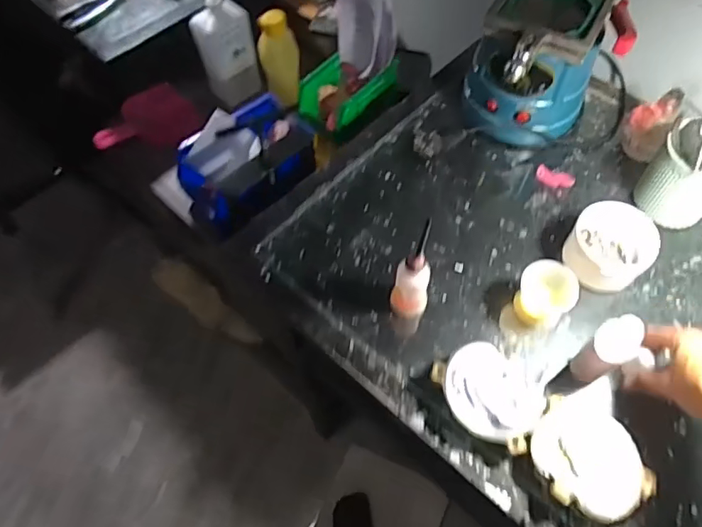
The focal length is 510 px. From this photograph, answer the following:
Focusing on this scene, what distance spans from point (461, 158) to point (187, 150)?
0.447 m

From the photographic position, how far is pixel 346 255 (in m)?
0.661

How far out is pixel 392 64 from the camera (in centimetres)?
85.4

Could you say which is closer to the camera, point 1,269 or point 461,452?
point 461,452

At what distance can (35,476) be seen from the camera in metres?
1.279

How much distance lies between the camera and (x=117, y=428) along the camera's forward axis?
51.20 inches

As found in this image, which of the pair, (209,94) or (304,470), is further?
(304,470)

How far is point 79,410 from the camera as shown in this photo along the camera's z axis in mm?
1327

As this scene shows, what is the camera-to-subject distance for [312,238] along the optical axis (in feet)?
2.204

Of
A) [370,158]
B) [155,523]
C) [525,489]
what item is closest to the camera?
[525,489]

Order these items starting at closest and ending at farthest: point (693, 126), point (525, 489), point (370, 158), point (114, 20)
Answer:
point (525, 489) → point (693, 126) → point (370, 158) → point (114, 20)

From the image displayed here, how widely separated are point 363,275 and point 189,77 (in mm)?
656

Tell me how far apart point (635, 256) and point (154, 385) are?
117.6 cm

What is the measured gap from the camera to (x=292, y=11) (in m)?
1.040

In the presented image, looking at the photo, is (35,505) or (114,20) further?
(35,505)

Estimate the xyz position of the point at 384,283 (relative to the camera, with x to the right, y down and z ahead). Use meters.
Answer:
(0.042, 0.025, 0.641)

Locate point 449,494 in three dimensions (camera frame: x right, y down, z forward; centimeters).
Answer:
(23.0, 53.7, 118.4)

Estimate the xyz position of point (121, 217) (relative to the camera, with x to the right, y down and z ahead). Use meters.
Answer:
(-0.706, -0.141, 1.570)

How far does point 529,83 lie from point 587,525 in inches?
20.52

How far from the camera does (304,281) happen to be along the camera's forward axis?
640 mm

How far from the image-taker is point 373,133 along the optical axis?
769 millimetres

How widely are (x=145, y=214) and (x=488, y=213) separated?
3.656 feet

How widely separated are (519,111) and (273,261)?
1.280ft
